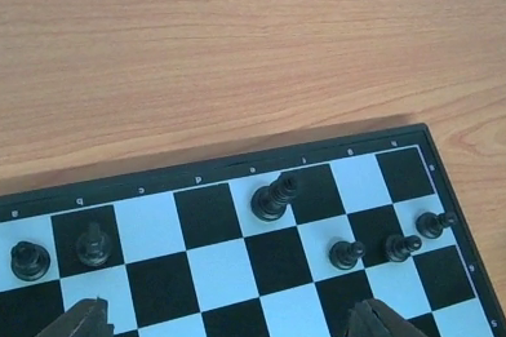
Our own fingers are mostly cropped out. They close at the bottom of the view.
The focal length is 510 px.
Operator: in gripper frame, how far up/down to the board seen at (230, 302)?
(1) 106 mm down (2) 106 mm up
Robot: 1
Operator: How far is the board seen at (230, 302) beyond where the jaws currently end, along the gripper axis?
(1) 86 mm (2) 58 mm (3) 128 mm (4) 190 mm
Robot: 3
